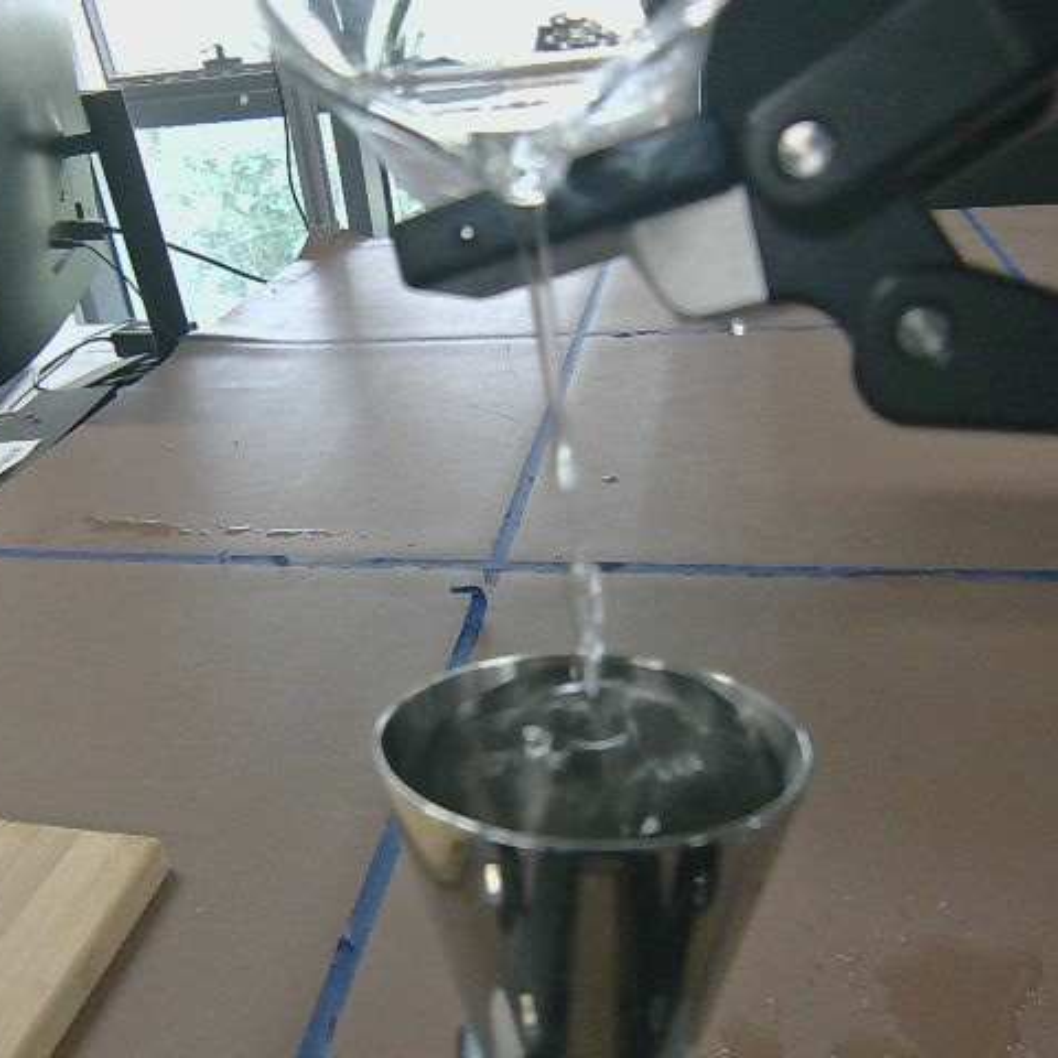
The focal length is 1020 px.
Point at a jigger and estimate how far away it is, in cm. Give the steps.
Location: (591, 937)
Endpoints: (413, 857), (772, 857)
Size in the image = 772 - 413 = 359 px
Physical size ≈ 3.7 cm
Depth = focal length · physical size / size in the image = 1020 · 3.7 / 359 = 10.5 cm
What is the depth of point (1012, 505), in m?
0.60
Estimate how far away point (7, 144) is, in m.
0.88
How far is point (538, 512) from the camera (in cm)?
65.4
